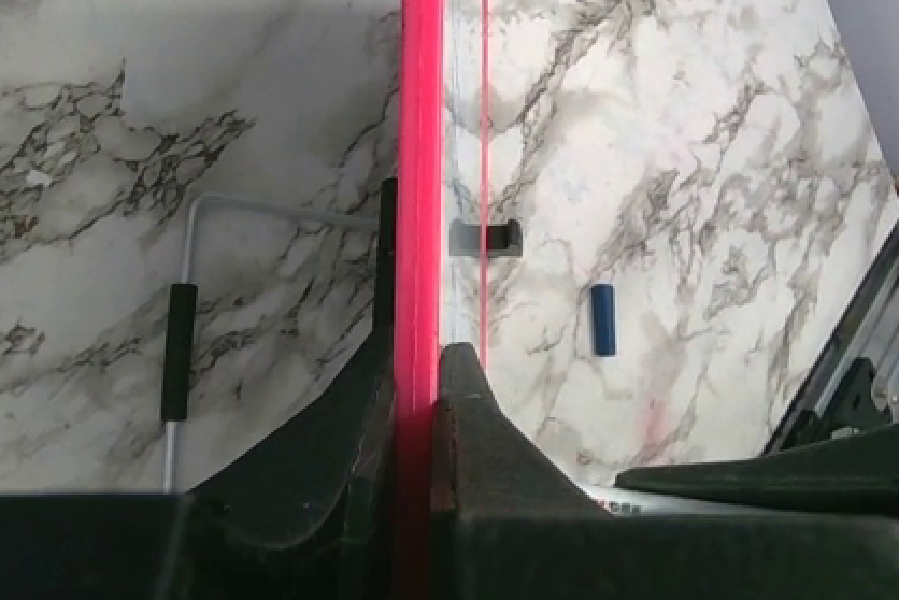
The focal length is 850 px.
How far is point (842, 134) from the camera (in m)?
0.727
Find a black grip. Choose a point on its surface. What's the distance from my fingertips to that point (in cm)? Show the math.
Where the fingertips would meet: pixel (414, 361), depth ≈ 14.9 cm
Black grip: pixel (179, 340), depth ≈ 33.2 cm
Ahead = object depth − fingertip depth = 33.2 − 14.9 = 18.3 cm
Right of the fingertips ≈ -10.1 cm
Down from the fingertips ≈ 1.5 cm
Straight-line distance = √(ahead² + right² + down²) = √(18.3² + (-10.1)² + 1.5²) = 21.0 cm
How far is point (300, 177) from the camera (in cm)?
37.5
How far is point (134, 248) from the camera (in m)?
0.325
